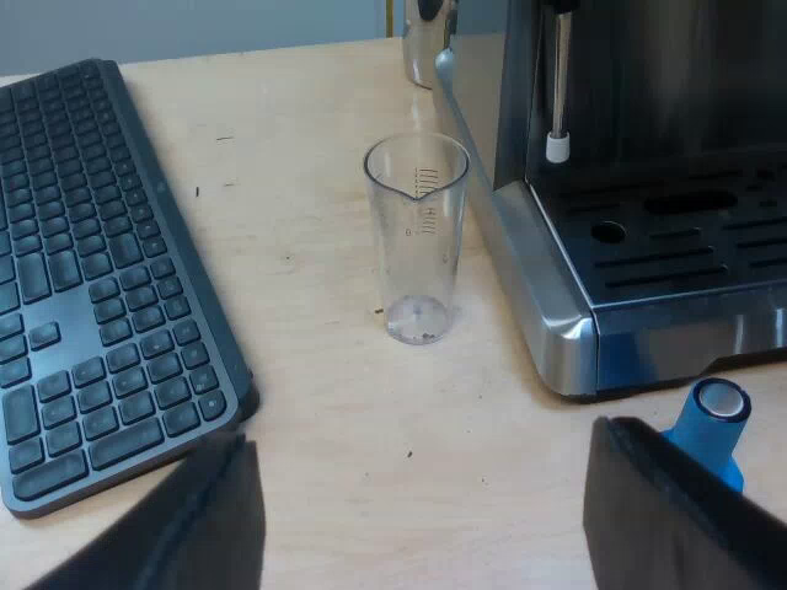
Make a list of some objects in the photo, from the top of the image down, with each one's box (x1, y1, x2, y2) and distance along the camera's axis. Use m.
silver espresso machine: [433, 0, 787, 399], 0.442 m
black keyboard: [0, 60, 258, 516], 0.418 m
clear plastic measuring cup: [364, 133, 470, 344], 0.405 m
blue plastic part: [663, 377, 751, 492], 0.287 m

